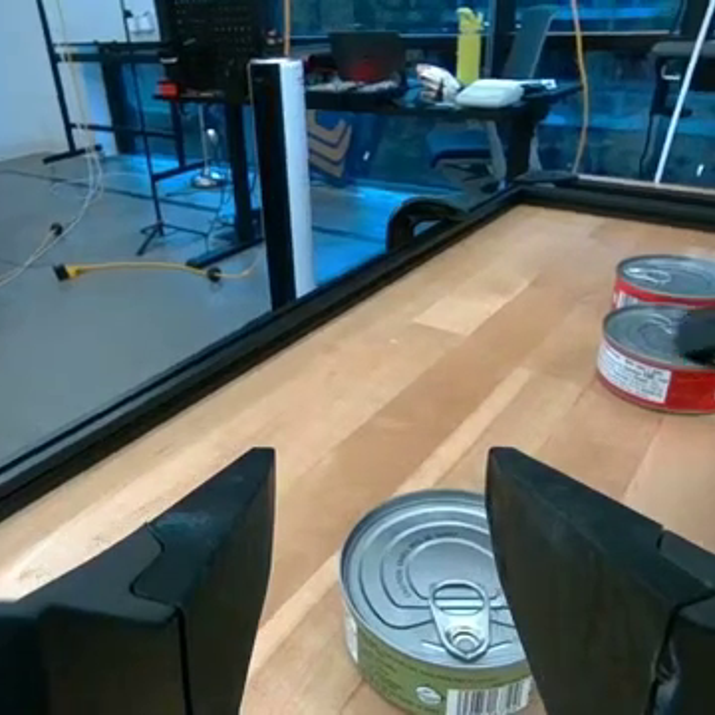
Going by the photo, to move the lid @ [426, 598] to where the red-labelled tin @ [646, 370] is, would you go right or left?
right
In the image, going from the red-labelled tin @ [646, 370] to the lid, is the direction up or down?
down
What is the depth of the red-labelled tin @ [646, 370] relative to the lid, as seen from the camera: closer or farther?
farther
